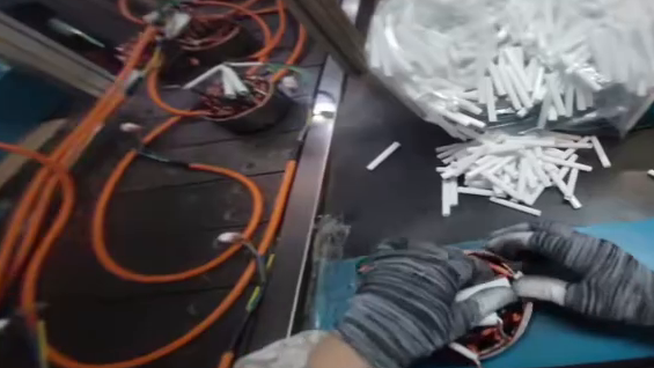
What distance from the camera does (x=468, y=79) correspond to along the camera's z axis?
362 mm

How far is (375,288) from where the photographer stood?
0.871ft

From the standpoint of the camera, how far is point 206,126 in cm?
78.0

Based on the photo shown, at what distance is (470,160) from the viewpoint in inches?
15.48

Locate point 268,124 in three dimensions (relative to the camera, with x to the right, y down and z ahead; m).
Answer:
(-0.085, -0.130, 0.694)

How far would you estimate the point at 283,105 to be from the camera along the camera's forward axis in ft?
2.30

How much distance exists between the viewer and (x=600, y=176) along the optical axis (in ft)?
1.11

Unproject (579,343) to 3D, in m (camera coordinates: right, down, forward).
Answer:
(0.211, 0.194, 0.273)

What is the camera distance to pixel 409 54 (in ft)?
1.14

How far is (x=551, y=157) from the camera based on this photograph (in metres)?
0.36

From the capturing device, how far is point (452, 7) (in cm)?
33.7

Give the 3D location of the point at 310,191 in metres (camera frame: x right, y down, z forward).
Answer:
(-0.019, 0.013, 0.564)
